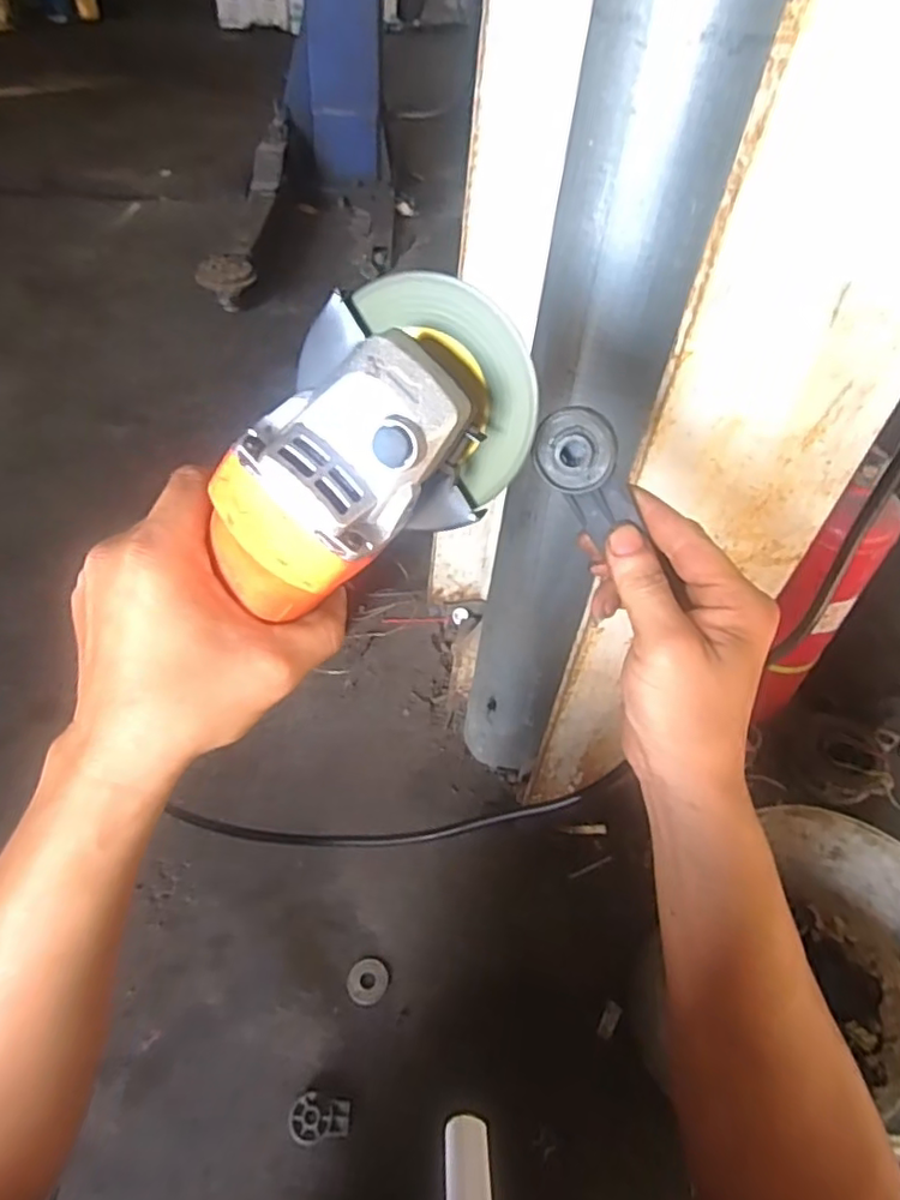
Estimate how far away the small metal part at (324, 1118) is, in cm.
66.9
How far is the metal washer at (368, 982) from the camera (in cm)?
75.8
